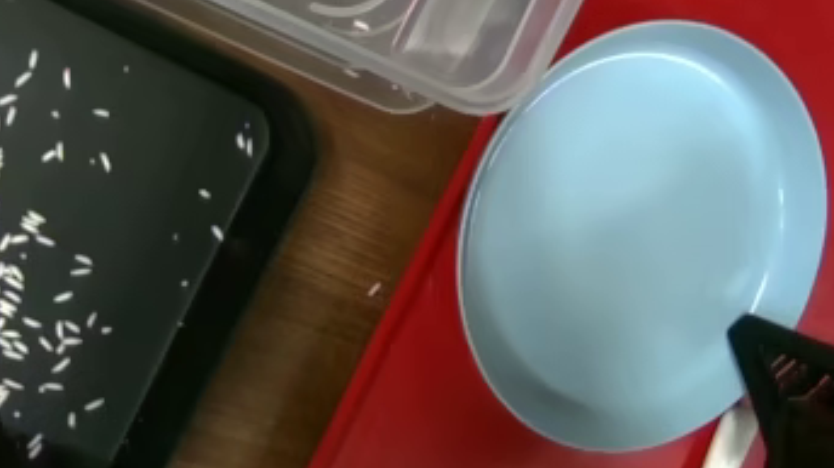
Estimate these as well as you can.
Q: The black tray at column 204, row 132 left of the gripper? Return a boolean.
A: True
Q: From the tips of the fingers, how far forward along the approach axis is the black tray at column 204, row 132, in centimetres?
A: Roughly 19.3 centimetres
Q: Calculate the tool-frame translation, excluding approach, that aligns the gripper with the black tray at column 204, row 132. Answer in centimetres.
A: Left by 6.8 centimetres / down by 4.5 centimetres
